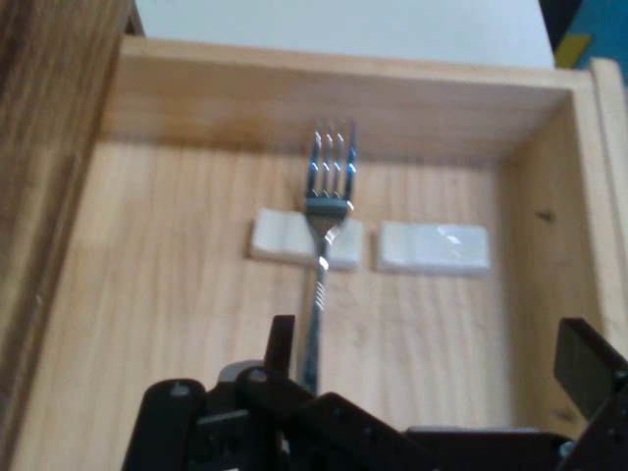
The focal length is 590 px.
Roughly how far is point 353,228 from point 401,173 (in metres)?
0.069

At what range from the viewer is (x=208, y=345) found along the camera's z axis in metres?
0.384

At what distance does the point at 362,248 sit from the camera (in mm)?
419

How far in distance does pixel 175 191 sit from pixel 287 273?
10.1 centimetres

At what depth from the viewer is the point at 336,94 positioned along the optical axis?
0.390 metres

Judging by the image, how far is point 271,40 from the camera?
1.628 ft

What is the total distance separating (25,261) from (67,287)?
116 millimetres

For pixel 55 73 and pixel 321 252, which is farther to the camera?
pixel 321 252

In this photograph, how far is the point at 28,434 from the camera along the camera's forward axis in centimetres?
35.5

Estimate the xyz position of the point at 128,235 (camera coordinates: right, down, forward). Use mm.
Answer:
(-129, 0, 412)

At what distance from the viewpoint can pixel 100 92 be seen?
33.1 centimetres

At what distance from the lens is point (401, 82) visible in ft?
1.239

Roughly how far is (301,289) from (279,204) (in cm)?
6.7

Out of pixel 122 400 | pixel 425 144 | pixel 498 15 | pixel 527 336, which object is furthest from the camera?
pixel 498 15

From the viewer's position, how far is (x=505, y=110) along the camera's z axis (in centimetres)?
40.0

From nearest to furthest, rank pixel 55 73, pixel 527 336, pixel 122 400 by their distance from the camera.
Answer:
pixel 55 73
pixel 122 400
pixel 527 336

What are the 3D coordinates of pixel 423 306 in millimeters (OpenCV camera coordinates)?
(74, 49, 405)

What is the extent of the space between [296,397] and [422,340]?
28.6 centimetres

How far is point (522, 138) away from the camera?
0.428 metres

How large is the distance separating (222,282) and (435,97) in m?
0.187

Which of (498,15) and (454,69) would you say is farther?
(498,15)

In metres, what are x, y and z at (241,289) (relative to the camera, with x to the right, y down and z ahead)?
(-0.049, 0.037, 0.401)

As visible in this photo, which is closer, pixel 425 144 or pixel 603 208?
pixel 603 208
